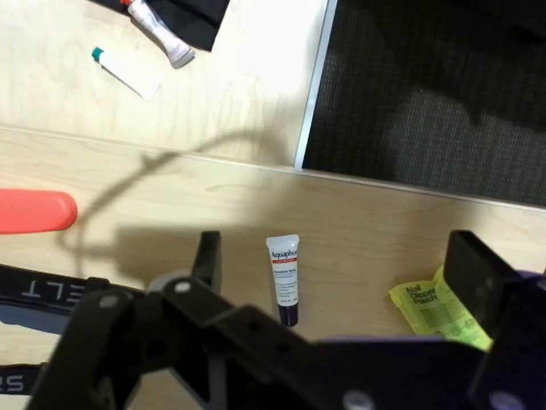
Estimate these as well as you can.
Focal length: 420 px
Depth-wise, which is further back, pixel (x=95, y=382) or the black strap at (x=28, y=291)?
The black strap at (x=28, y=291)
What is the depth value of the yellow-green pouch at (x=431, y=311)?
Roughly 37.8 centimetres
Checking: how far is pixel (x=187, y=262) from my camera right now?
Roughly 38.4 centimetres
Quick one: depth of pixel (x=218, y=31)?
Roughly 41.6 centimetres
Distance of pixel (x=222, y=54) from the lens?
Roughly 42.1 centimetres
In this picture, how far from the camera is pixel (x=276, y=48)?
Roughly 41.9 centimetres
